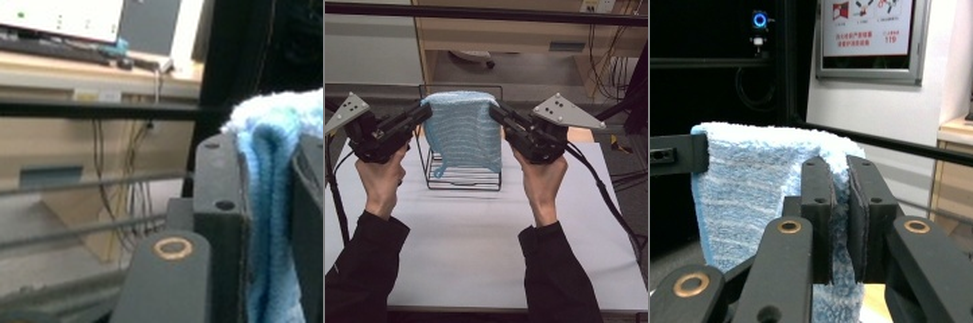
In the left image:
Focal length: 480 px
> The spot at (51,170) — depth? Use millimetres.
~1599 mm
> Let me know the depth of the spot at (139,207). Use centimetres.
~189.9 cm
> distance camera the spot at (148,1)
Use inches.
~181.7 in
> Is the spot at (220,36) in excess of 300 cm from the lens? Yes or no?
No
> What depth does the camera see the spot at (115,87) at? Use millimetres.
~1576 mm
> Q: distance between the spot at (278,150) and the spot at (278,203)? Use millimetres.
~12 mm
